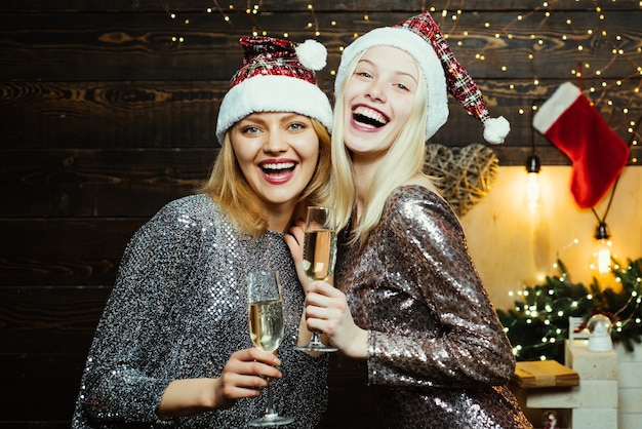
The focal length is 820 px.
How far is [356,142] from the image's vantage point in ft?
6.35

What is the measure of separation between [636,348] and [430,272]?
181cm

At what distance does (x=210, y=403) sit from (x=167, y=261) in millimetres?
368

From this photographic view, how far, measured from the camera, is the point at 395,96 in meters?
1.94

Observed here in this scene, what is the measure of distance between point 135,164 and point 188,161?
8.7 inches

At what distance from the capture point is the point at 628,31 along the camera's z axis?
3.47m

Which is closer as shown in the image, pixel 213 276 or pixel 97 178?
pixel 213 276

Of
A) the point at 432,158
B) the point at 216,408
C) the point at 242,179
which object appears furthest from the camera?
the point at 432,158

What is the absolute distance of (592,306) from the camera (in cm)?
326

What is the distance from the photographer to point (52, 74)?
137 inches

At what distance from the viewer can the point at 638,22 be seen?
3.47m

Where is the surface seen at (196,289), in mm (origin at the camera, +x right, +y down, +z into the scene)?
(-279, 169, 1841)

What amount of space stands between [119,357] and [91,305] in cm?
184

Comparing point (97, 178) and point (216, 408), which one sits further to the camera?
point (97, 178)

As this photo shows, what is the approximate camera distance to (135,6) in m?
3.43

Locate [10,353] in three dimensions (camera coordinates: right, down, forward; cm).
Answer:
(-133, 59, 352)

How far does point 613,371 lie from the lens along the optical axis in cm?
299

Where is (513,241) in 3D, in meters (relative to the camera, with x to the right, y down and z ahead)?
(0.82, 0.12, 3.49)

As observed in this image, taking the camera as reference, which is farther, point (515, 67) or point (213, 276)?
point (515, 67)

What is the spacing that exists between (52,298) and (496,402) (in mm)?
2300

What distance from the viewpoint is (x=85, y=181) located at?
348 centimetres

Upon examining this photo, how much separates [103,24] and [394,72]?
6.25 ft

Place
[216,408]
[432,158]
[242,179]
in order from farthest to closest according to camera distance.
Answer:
[432,158]
[242,179]
[216,408]
